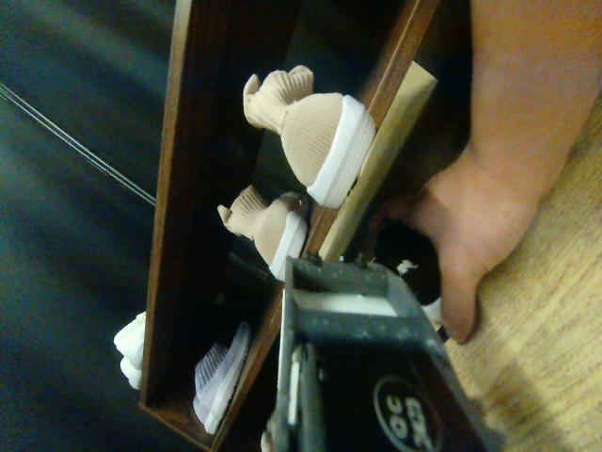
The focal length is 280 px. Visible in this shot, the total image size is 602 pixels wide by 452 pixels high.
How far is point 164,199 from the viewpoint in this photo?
0.796 ft
